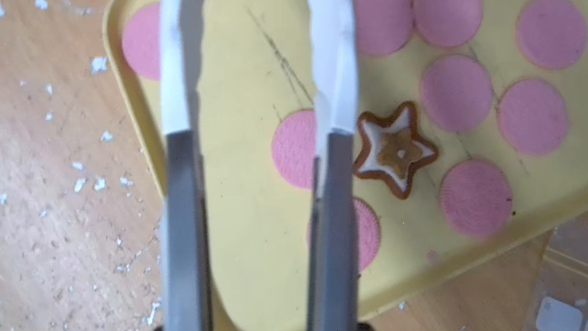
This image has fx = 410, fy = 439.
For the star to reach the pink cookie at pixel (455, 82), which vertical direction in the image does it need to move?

up

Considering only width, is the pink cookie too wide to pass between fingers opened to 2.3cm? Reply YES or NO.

YES

